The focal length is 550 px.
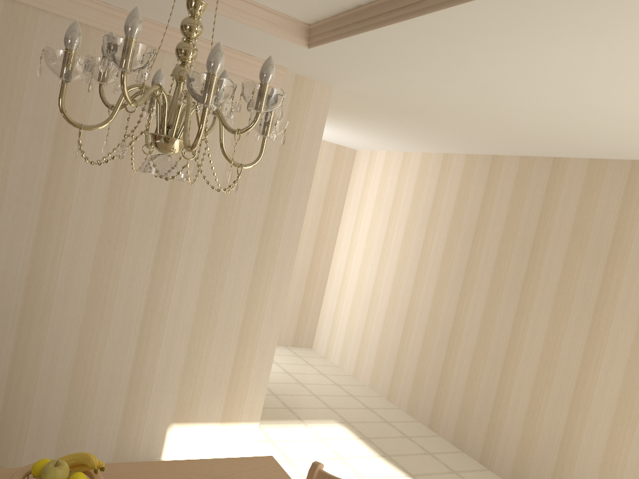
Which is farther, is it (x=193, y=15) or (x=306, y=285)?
(x=306, y=285)

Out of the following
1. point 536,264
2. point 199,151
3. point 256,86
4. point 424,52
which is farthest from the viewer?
point 536,264

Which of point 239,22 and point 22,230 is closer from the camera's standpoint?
point 239,22

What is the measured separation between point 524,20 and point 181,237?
2153 millimetres

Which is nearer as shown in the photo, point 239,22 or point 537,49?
point 537,49

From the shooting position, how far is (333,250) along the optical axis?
6.77 m

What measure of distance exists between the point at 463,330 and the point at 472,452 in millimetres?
988

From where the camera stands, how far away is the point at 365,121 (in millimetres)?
4600

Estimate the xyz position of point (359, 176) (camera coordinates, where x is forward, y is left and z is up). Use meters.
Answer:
(6.56, -0.48, 0.74)

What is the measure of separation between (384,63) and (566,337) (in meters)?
2.45

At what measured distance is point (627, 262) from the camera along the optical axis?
12.1 feet

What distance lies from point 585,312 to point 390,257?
227cm

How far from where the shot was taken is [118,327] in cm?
315

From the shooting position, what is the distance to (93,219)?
2.99 m

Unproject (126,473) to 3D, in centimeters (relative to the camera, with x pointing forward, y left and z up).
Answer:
(174, 61, -73)

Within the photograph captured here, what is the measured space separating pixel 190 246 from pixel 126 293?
45 centimetres

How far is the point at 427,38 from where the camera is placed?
2284 millimetres

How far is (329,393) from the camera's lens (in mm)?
5308

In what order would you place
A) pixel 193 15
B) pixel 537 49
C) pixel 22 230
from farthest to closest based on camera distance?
pixel 22 230
pixel 537 49
pixel 193 15

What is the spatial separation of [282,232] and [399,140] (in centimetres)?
209

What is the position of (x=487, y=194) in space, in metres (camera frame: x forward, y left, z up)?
(4.81, -1.46, 0.39)

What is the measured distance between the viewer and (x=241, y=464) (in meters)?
1.96

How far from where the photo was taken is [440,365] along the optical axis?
496 centimetres
